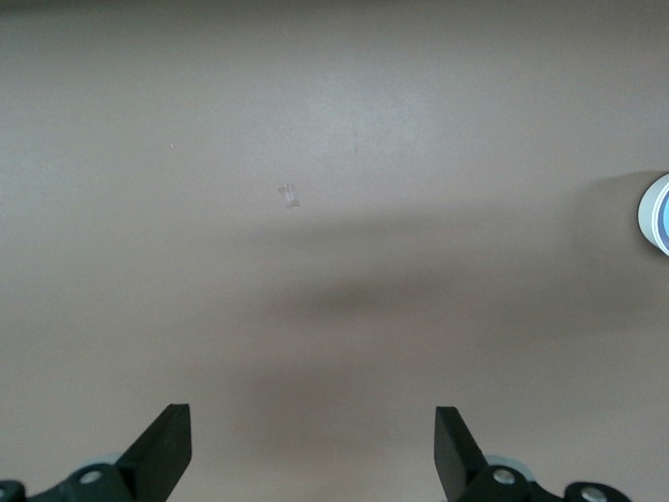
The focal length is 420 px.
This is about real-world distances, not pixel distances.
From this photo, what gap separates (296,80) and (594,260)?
44.0 centimetres

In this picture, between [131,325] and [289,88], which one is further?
[131,325]

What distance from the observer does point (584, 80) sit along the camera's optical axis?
48.6 centimetres

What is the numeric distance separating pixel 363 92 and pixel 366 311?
0.279 m

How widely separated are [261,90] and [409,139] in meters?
0.192

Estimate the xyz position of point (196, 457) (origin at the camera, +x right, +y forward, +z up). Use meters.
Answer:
(-0.207, 0.613, -0.309)

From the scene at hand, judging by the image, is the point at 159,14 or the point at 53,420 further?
the point at 53,420

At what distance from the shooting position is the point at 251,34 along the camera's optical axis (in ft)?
1.640

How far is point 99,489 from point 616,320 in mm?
615

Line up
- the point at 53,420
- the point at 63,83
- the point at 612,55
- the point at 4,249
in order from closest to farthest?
the point at 612,55
the point at 63,83
the point at 4,249
the point at 53,420

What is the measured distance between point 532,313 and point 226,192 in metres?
0.433

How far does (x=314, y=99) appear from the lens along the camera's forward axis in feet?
1.672

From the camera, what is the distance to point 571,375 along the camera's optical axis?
554 millimetres

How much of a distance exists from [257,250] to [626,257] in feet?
1.570

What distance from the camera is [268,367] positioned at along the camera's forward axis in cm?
58.0

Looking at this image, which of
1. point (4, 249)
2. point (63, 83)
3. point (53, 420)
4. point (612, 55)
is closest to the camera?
point (612, 55)

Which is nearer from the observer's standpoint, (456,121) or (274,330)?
(456,121)

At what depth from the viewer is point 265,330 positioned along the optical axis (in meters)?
0.569

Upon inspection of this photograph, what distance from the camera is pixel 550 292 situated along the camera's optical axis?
1.756 feet

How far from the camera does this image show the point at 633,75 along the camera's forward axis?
0.481 metres

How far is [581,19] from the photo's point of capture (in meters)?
0.474

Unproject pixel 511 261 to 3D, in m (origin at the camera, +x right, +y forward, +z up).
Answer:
(0.229, 0.531, -0.013)

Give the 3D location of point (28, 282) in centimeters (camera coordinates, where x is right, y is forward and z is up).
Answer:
(-42.6, 57.7, -4.4)
